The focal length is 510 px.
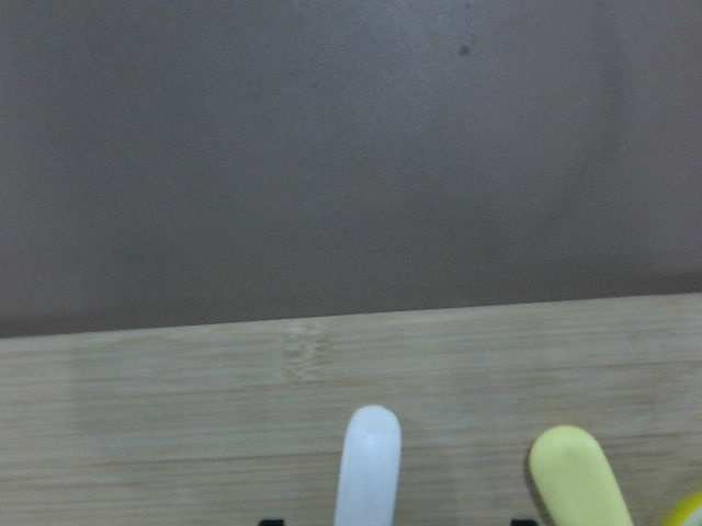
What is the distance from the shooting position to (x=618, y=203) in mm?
178

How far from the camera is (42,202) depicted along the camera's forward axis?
0.184m

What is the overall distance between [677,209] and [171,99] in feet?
0.605

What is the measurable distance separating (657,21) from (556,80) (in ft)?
0.139

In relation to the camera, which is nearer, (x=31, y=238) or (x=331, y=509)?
(x=331, y=509)

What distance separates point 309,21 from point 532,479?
17.3 cm

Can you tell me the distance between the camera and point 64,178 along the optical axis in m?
0.184

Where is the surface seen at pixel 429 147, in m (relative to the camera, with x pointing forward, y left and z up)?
(0.181, -0.028, 0.041)

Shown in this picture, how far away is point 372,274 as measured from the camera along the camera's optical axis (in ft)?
0.588

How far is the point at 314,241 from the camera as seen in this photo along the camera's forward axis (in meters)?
0.181

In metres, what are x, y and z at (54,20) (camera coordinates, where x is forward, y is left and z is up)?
(0.187, 0.111, 0.090)

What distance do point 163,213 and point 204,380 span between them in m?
0.062

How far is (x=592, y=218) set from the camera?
0.178 m

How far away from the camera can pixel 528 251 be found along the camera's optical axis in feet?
0.584

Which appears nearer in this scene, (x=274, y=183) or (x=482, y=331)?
(x=482, y=331)

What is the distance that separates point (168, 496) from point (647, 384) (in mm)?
156

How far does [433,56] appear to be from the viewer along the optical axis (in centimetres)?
18.3

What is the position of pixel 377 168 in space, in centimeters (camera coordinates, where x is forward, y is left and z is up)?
(18.1, -0.9, 3.3)

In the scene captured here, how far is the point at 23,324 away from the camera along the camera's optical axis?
0.182m

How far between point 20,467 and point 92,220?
0.085 meters
